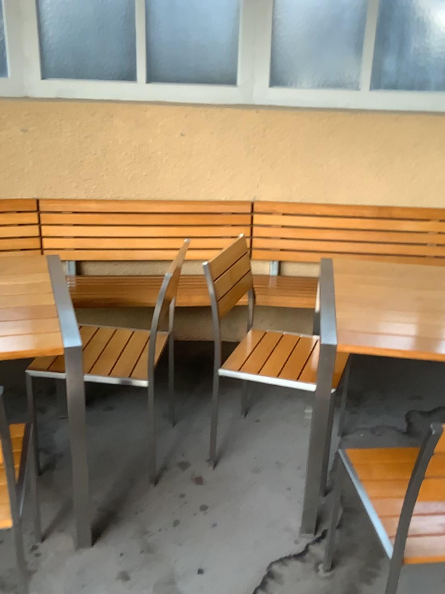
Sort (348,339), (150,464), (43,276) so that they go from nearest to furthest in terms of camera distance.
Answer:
(348,339)
(43,276)
(150,464)

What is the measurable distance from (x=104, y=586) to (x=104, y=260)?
1549 millimetres

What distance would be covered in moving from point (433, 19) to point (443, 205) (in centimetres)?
91

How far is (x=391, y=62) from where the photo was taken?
333 centimetres

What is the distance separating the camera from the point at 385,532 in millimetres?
1560

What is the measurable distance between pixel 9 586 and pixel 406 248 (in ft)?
8.02

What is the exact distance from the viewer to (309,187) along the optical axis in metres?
3.40

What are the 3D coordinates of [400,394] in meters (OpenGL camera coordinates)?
(0.88, -0.49, -3.17)

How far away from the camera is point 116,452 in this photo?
8.56 feet

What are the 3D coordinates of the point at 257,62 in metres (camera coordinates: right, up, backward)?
(0.18, 1.19, -3.33)

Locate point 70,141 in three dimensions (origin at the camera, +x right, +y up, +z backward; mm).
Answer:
(-750, 768, -3245)

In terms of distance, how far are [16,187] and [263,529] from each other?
2065 mm

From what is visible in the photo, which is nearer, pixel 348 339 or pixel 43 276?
pixel 348 339

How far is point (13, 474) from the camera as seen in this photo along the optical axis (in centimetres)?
187

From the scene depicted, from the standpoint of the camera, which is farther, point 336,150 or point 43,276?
point 336,150

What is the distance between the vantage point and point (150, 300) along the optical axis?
3155mm

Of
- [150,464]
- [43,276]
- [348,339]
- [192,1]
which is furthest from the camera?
[192,1]

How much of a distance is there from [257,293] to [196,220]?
0.50 metres

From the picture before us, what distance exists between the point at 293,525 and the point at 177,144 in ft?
6.49

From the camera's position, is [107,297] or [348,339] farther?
[107,297]

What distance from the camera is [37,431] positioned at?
8.94 ft

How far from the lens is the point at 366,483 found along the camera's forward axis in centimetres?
178

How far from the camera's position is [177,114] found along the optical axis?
10.8 feet
